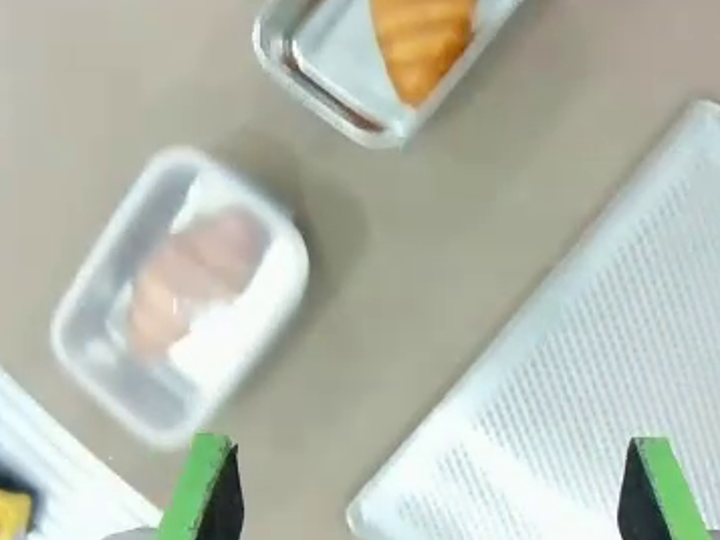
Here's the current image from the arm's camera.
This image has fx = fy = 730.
Find the depth of the surface at (117, 176). 54.3cm
Quick one: depth of the surface at (202, 206)? 52.5cm
How far off is the surface at (360, 428) from whoever took this picture? 53.0cm
Please tell me the depth of the surface at (589, 248) as seen from the camera. 47.7cm
Estimate depth: the surface at (172, 301). 49.3cm
What distance is the surface at (253, 81) from the camera at? 51.3cm
Tell me how far into the scene the surface at (499, 462) sits, measured from the camera. 51.1cm
